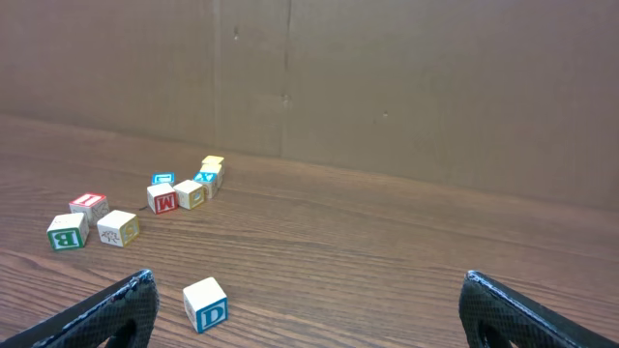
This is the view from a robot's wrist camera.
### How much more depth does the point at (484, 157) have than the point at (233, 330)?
27.9 centimetres

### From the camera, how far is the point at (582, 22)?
46.2 centimetres

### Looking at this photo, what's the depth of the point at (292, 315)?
30.5 centimetres

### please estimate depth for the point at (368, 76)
55.3 centimetres

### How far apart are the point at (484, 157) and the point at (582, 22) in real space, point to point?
23.7 centimetres

